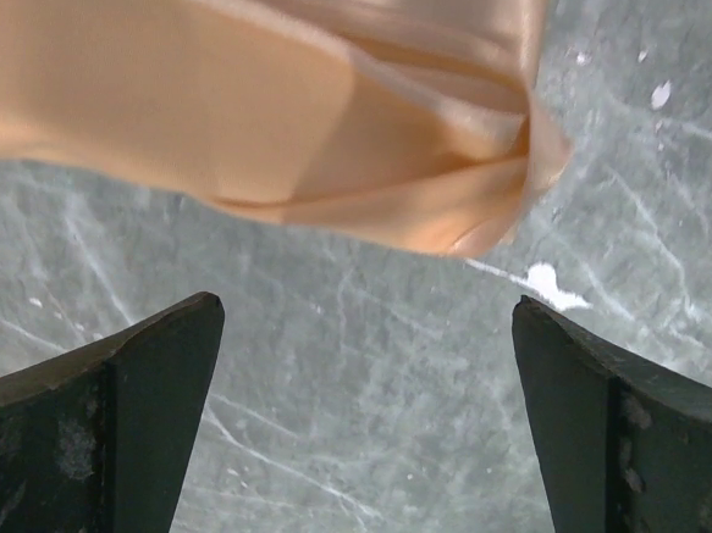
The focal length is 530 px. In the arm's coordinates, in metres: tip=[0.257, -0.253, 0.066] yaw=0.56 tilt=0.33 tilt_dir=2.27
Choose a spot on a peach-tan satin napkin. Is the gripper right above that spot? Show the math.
Peach-tan satin napkin: pixel (291, 82)
Going straight down, the gripper lands at: (376, 224)
Error right in the image ~ -0.027 m
Error up in the image ~ 0.050 m
Image right, in the arm's axes = (cos(yaw), sin(yaw)) = (cos(0.56), sin(0.56)) = (0.847, 0.531)
Image up, in the arm's axes = (-sin(yaw), cos(yaw)) = (-0.531, 0.847)
Move = error right * image right + error up * image up = -0.027 * (0.847, 0.531) + 0.050 * (-0.531, 0.847) = (-0.049, 0.028) m
Goal = tip + move = (0.257, -0.253) + (-0.049, 0.028) = (0.208, -0.225) m
Distance to move = sqrt((-0.049)**2 + 0.028**2) = 0.056 m
Lined up (within 0.02 m)? 0.056 >= 0.02, so no
